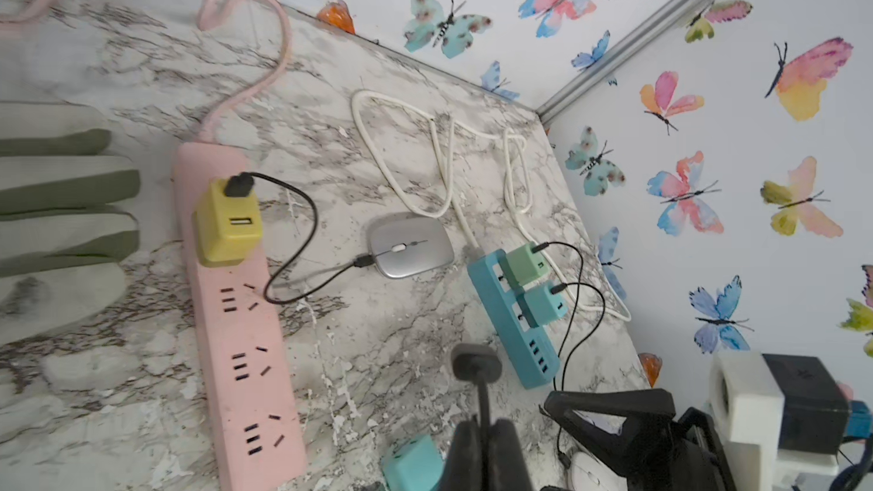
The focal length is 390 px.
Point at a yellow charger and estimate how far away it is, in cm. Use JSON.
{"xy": [228, 225], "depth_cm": 23.8}
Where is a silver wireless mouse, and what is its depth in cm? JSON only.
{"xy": [409, 245], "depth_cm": 41.3}
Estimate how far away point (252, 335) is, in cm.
26.4
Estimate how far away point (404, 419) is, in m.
0.347
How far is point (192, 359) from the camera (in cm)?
25.7
